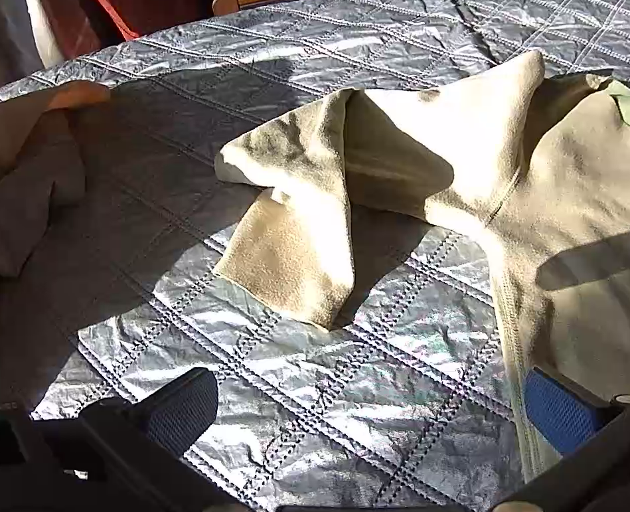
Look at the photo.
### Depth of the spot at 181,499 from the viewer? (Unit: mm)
Its depth is about 66 millimeters.

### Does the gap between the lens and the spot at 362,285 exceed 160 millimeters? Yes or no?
yes

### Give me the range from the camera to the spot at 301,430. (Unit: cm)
Looks like 22.1 centimeters.

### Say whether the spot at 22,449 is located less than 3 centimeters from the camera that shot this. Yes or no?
no

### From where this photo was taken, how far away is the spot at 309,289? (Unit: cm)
The depth is 26.1 centimeters.

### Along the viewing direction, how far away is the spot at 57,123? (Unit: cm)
The spot at 57,123 sits about 37.4 centimeters away.

